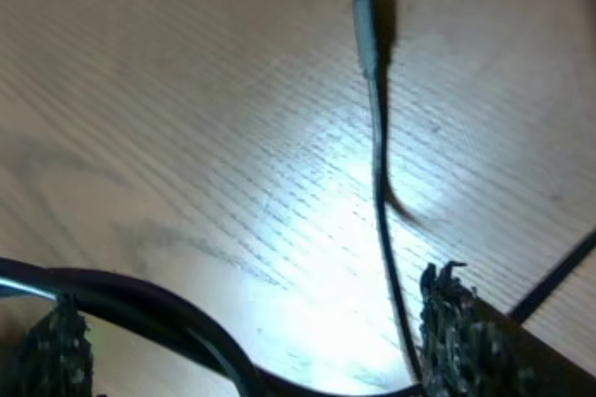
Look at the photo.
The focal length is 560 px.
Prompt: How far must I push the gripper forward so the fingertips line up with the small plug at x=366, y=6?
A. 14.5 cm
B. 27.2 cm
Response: A

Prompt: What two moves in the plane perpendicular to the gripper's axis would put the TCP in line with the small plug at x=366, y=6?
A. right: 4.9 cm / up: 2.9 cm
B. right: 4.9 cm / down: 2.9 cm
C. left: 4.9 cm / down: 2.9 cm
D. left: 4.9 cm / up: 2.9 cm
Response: A

